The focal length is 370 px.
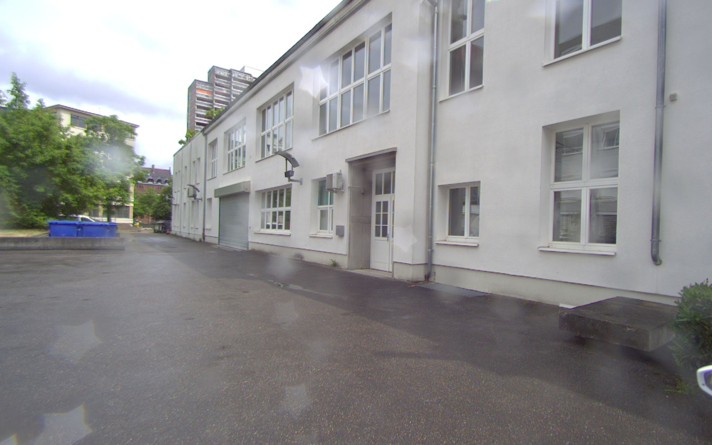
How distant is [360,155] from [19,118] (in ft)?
74.5

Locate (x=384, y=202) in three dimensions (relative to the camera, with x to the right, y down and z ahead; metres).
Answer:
(0.99, -0.70, 13.17)

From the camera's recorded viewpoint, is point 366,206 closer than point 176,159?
Yes

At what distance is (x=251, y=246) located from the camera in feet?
65.6

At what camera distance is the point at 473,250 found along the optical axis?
866cm

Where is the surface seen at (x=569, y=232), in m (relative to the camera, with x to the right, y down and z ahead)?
(5.13, 0.24, 8.77)

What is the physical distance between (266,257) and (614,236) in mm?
11986

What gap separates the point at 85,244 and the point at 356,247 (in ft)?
40.3

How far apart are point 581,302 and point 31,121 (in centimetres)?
2851

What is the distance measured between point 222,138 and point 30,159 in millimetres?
10465

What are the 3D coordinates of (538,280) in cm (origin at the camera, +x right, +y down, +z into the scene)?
(369, 112, 740)

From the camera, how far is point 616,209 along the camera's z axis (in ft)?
20.6

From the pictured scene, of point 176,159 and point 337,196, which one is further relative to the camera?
point 176,159

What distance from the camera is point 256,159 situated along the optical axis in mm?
19374

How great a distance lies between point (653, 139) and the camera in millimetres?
5753

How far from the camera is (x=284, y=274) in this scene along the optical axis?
1070 centimetres

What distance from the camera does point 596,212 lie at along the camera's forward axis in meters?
8.86

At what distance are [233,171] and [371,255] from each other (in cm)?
1406

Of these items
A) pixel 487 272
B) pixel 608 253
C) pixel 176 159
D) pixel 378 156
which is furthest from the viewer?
pixel 176 159

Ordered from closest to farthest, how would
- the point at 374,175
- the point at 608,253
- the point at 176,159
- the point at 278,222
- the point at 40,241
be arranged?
the point at 608,253, the point at 374,175, the point at 40,241, the point at 278,222, the point at 176,159

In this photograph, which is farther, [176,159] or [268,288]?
[176,159]

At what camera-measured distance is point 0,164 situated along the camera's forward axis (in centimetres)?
2032

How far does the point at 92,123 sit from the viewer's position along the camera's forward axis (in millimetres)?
48203
